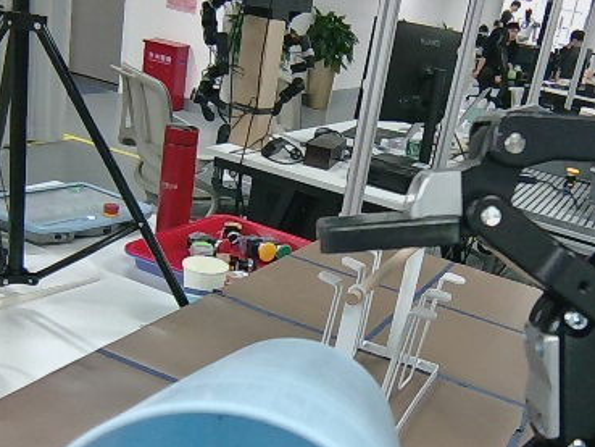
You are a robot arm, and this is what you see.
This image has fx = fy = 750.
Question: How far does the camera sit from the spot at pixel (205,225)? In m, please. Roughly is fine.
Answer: Around 1.51 m

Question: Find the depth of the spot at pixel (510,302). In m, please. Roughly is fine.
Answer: Around 1.26 m

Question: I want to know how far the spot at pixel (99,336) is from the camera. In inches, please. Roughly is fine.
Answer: Around 43 in

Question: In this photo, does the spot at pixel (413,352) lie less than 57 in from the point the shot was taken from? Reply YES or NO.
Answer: YES

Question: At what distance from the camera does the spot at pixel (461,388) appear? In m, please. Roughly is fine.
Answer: Around 0.94 m

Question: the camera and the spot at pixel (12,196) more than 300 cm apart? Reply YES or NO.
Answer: NO

